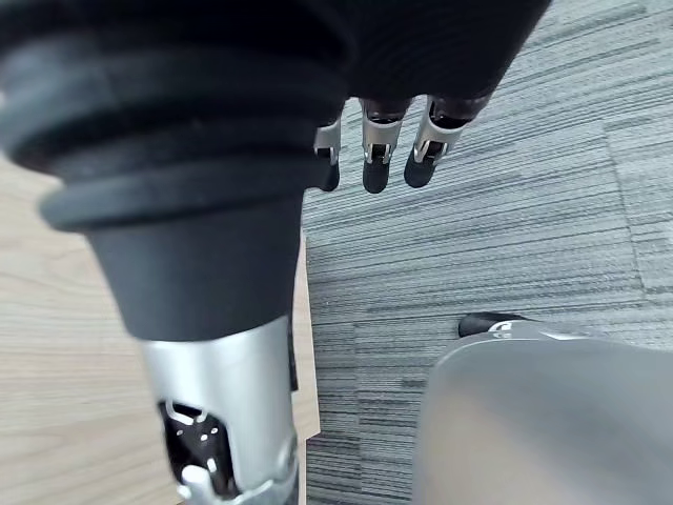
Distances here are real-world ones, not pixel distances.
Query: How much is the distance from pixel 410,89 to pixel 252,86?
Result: 48 millimetres
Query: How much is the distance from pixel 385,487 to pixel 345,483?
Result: 79 millimetres
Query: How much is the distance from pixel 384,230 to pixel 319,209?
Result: 183 millimetres
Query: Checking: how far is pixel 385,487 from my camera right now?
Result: 575 millimetres
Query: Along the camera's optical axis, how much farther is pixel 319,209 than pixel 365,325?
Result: 121 millimetres
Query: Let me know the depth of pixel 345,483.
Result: 607 millimetres
